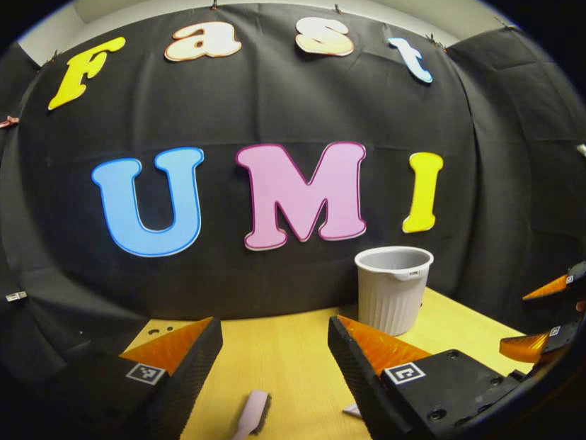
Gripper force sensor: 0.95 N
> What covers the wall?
black cloth or sheeting
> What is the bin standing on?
the yellowish tabletop
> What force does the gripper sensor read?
The gripper force sensor reads 0.95 N.
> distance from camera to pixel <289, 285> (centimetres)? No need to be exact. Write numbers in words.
sixty-three centimetres
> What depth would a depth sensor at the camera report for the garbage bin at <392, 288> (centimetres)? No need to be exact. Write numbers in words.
fifty centimetres
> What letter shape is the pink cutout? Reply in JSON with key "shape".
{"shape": "M"}
